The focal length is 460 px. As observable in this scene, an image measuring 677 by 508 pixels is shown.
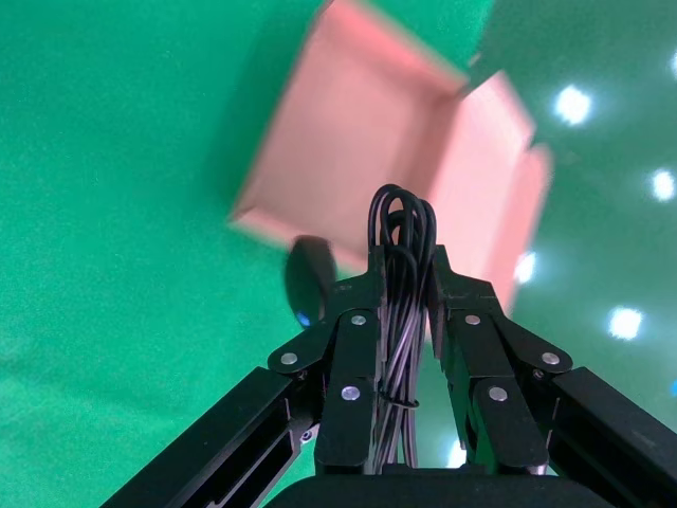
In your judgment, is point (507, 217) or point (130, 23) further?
point (507, 217)

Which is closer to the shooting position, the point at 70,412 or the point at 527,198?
the point at 70,412

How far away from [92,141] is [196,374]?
0.717 feet

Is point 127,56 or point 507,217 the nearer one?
point 127,56

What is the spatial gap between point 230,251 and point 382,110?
22.3 cm

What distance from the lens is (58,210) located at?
386 mm

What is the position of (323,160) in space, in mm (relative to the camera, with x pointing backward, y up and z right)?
(-477, 96, -14)

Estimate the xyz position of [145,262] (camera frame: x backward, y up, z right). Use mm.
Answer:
(-415, -8, -166)

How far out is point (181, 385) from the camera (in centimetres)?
43.2

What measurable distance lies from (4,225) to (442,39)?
0.478m

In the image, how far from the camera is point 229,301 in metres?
0.447

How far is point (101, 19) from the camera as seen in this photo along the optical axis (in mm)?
393

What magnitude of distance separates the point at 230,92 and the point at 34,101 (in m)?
0.151

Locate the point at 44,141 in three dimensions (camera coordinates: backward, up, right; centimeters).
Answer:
(-38.0, 8.8, -22.8)

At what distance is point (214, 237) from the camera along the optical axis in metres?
0.439

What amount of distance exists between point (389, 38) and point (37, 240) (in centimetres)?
36.5

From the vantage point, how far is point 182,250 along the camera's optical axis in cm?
42.7

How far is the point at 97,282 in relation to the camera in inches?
15.74

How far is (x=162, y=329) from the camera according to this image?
42.3 cm

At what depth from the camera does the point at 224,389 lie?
449 mm

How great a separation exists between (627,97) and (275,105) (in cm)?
72.7
